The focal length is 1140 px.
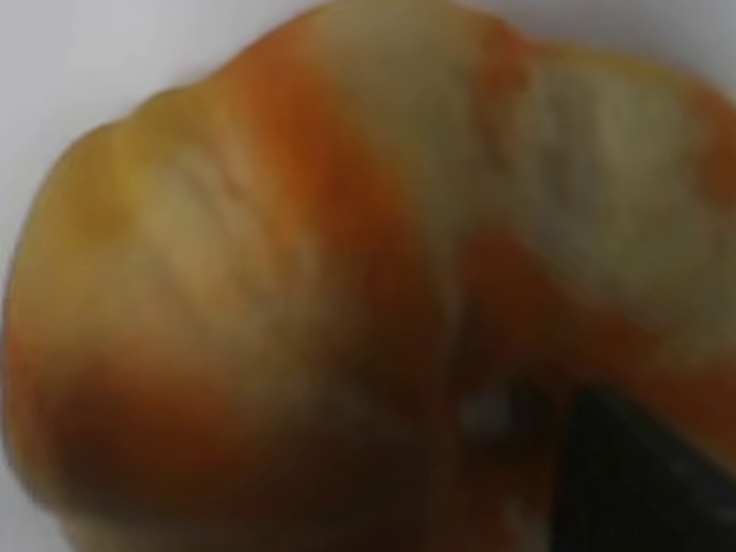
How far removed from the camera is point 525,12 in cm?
16.2

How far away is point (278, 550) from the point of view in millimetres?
126

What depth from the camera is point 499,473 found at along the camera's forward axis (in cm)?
13.5

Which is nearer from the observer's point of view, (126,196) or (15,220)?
(126,196)

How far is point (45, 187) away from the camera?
0.448 feet

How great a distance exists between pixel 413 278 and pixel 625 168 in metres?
0.03

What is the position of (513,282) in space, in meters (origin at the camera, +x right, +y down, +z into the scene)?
(0.016, 0.001, 0.131)

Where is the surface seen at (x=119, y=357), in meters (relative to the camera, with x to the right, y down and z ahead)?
(-0.027, 0.009, 0.122)

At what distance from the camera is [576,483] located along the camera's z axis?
4.58 inches

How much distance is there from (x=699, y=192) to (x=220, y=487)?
64mm

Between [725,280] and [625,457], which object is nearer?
[625,457]

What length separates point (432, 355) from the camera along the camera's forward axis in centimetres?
12.5

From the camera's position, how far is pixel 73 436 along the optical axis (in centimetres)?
12.5

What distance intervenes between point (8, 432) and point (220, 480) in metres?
0.03

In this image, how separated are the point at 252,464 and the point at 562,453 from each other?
31mm

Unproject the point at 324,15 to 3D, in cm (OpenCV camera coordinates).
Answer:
(-0.5, -3.1, 13.3)

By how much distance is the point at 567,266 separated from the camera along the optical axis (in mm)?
133

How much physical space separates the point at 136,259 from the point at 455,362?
0.120 feet

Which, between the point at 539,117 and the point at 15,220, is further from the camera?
the point at 15,220

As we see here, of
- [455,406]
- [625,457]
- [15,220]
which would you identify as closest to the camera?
[625,457]

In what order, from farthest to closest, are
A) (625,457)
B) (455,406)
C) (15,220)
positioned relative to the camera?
1. (15,220)
2. (455,406)
3. (625,457)

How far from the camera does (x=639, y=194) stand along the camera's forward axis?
13.5 cm

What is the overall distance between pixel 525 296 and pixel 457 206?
0.01 meters
